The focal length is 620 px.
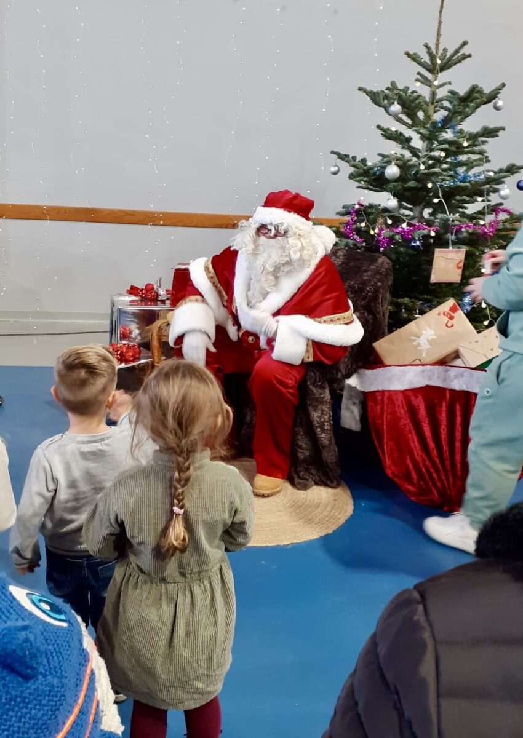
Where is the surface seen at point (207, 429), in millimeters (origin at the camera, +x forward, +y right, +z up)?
(1293, -112, -126)

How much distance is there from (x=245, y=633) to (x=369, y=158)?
473 cm

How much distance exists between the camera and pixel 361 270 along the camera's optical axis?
3227 mm

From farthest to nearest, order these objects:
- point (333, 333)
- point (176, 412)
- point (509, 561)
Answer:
1. point (333, 333)
2. point (176, 412)
3. point (509, 561)

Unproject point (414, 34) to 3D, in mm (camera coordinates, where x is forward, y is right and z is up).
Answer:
(5379, 1326, 2906)

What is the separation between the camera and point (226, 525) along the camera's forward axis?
1.37m

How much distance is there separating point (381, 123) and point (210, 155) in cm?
158

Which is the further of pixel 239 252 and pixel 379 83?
pixel 379 83

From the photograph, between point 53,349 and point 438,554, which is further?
point 53,349

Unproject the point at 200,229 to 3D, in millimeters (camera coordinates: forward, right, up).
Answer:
(5660, -559, 1278)

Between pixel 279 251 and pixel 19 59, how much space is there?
3.53 metres

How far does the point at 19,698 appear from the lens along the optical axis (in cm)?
72

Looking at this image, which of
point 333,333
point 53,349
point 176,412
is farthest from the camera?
point 53,349

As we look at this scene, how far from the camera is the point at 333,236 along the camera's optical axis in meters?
3.10

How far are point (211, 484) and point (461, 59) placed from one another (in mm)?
3110

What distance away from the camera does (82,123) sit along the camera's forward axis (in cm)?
529

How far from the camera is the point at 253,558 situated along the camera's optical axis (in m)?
2.41

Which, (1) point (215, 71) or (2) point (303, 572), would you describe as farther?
(1) point (215, 71)

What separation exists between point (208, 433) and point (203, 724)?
72cm

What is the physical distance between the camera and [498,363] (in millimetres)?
2297

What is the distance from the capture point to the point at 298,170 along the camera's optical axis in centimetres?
564

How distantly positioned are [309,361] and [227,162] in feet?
10.7

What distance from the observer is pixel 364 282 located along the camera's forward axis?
3.14 meters
